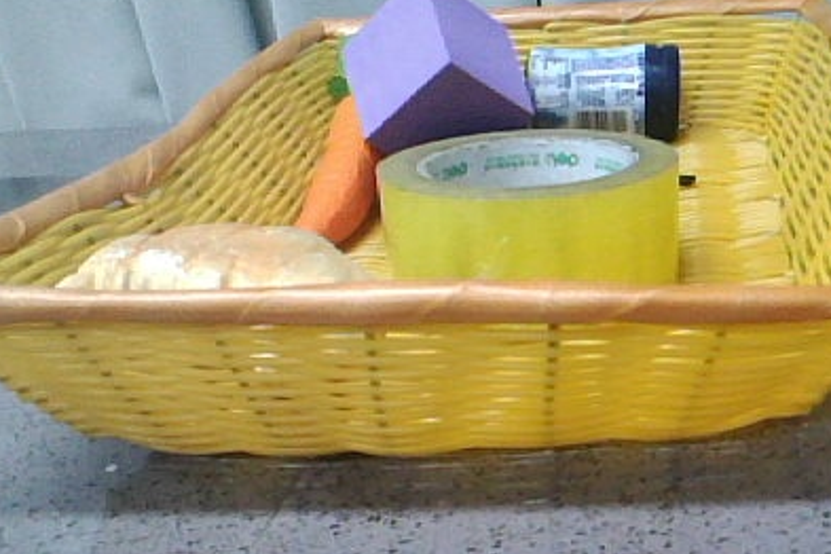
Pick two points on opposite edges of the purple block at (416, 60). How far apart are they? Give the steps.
True size ≈ 8.2 cm
Edge pixels: (348, 75), (512, 41)
Apparent size = sqrt((512 - 348)^2 + (75 - 41)^2) = 167 px
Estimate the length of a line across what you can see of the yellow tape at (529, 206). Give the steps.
True size ≈ 10.4 cm
Edge pixels: (380, 200), (676, 209)
Apparent size = sqrt((676 - 380)^2 + (209 - 200)^2) = 296 px
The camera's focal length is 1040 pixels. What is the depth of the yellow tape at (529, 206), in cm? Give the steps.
Depth = focal length * true size / apparent size = 1040 * 10.4 / 296 = 36.5 cm
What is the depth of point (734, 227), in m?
0.447
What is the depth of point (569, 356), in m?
0.271
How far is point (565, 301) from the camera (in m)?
0.254
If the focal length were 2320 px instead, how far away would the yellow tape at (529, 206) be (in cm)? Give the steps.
Depth = focal length * true size / apparent size = 2320 * 10.4 / 296 = 81.5 cm
